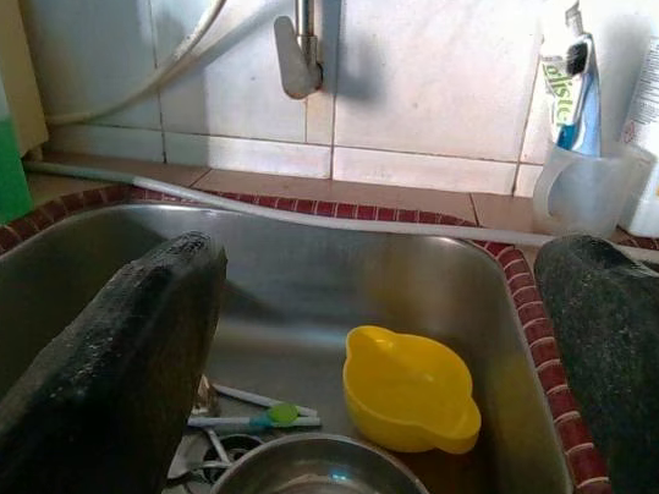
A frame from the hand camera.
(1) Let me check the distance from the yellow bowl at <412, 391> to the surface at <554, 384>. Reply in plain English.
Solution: Best guess: 162 mm.
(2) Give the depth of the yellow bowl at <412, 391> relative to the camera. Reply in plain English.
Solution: 422 mm from the camera.
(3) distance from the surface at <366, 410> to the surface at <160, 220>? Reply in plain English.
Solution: About 262 mm apart.
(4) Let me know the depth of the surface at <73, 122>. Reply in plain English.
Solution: Maybe 539 mm.
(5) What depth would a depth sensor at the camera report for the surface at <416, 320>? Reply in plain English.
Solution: Somewhere near 471 mm.
